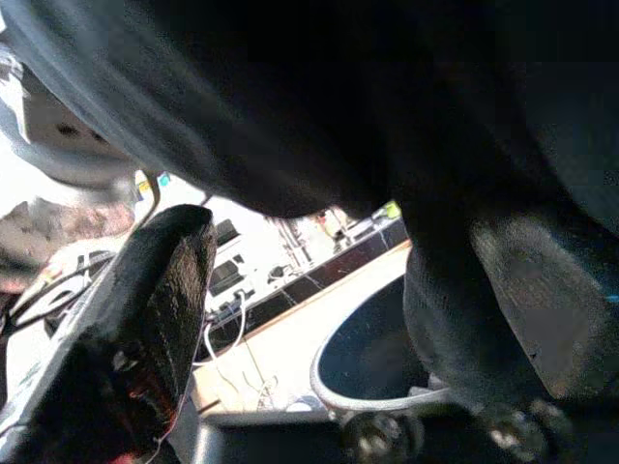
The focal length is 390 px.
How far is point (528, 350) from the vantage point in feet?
0.256

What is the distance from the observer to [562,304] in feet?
0.212

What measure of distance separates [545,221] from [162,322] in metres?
0.066

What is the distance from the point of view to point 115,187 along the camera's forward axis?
0.175 meters

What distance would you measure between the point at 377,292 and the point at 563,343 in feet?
1.248

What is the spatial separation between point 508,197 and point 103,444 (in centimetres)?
8.3

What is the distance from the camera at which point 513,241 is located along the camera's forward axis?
0.073 m

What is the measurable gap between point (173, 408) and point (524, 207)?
72 mm

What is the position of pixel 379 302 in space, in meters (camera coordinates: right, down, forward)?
(0.079, 0.085, 0.445)

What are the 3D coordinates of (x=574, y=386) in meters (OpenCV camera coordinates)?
(0.044, 0.026, 0.065)

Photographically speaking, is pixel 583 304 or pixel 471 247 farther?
pixel 471 247

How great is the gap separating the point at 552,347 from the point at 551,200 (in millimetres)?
26

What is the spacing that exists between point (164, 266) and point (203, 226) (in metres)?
0.016

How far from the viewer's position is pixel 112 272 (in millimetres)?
64

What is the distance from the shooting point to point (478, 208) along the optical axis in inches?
3.30

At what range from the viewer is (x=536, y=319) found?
73 millimetres

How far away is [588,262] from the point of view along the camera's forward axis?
59 mm

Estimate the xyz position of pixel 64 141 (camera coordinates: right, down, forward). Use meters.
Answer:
(-0.094, -0.033, 0.149)

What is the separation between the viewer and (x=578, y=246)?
0.062 meters

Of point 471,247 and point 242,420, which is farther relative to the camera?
point 471,247
